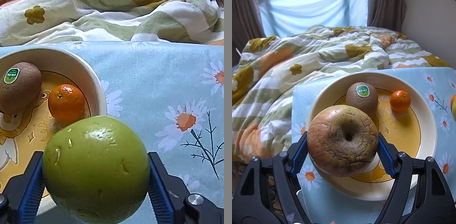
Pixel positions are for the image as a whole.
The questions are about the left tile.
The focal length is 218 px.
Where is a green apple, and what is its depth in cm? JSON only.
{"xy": [95, 170], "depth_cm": 8.5}
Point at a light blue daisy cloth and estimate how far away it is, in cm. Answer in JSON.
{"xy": [218, 116], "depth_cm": 20.2}
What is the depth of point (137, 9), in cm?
58.1
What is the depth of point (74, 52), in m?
0.287
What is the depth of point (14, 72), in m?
0.229
